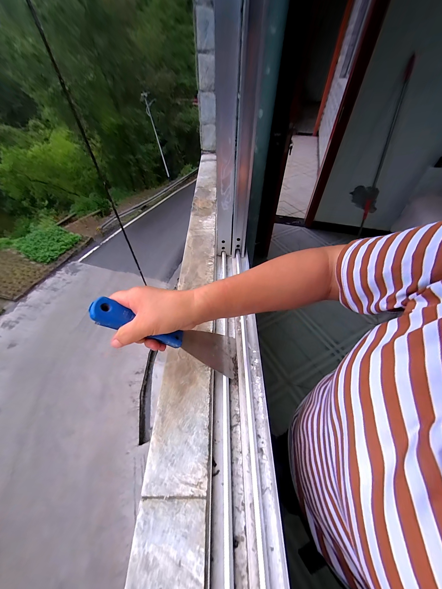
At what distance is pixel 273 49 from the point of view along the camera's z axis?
27.70 inches

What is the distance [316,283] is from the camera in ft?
1.038

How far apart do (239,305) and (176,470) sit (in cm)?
21.9

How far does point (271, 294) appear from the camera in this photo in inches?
11.86

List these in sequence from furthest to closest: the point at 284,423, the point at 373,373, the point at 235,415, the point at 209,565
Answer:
1. the point at 284,423
2. the point at 235,415
3. the point at 209,565
4. the point at 373,373

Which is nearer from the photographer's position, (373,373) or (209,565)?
(373,373)

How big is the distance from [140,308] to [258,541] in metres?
0.272

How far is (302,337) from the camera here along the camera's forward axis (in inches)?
55.74

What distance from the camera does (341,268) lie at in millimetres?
301

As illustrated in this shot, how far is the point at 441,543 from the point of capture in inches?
4.92

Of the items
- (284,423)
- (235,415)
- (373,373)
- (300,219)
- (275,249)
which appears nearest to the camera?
(373,373)

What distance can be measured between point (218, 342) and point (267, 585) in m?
0.251

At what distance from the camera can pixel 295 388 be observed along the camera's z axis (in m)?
1.268

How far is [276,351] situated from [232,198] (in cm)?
116.0

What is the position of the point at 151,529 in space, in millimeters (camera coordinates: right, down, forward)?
(-75, 257, 234)

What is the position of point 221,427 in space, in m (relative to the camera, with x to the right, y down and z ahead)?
(0.001, 0.183, 0.296)

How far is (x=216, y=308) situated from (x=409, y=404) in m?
0.197

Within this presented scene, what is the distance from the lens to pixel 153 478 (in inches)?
10.26

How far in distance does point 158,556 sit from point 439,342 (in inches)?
13.05

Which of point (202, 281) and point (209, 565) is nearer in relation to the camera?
point (209, 565)

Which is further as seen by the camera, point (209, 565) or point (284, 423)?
point (284, 423)

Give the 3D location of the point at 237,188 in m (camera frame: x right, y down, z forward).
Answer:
(0.032, -0.201, 0.409)

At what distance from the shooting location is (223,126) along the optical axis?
0.339 metres
